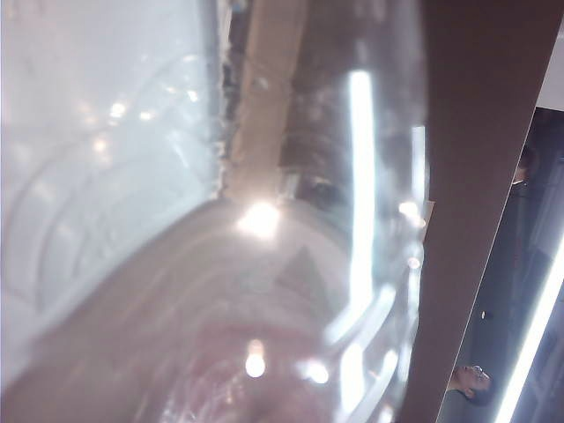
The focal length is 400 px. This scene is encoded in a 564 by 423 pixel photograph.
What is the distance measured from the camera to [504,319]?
2.982 meters

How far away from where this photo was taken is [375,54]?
67.4cm

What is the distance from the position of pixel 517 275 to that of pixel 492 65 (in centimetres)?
291.6

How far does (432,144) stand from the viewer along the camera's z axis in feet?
1.667

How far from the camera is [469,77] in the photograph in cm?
48.6

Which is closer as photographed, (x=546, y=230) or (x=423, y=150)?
(x=423, y=150)

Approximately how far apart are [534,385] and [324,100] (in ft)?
10.814

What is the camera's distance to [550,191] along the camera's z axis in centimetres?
280.4

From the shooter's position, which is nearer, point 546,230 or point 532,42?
point 532,42

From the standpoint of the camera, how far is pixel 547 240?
112.25 inches

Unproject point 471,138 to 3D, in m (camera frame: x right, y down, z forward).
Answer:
(0.226, -0.088, 0.495)

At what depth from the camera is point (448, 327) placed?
53.7 centimetres

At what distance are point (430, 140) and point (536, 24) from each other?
0.560ft

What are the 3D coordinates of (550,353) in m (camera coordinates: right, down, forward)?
(1.910, 1.042, 2.910)

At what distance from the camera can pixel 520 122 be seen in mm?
479

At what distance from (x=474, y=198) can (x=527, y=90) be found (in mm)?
139

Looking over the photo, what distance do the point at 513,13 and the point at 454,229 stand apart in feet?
0.860

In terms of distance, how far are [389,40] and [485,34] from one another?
22.3 centimetres

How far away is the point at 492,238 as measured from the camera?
19.96 inches

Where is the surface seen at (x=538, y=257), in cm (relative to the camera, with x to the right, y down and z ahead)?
(179.9, 34.0, 287.7)
